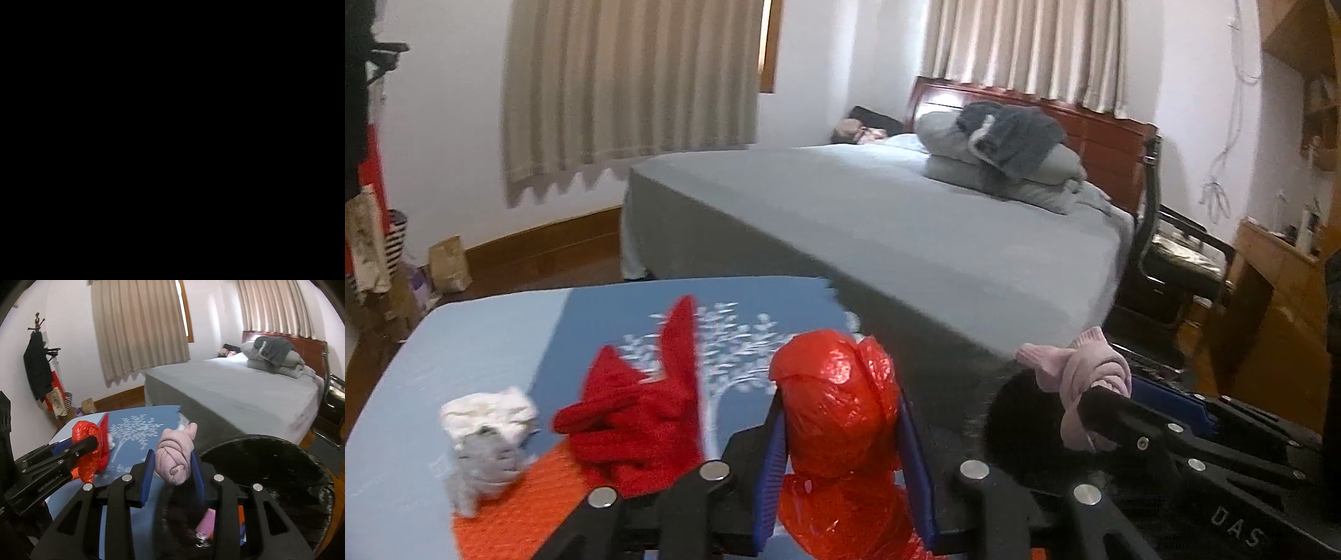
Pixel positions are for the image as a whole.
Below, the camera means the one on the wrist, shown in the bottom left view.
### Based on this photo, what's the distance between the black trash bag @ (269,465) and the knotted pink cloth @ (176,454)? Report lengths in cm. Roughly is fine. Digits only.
26

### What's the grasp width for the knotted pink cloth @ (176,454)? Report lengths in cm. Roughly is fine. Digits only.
3

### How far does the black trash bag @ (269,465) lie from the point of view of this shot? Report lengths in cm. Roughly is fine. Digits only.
23

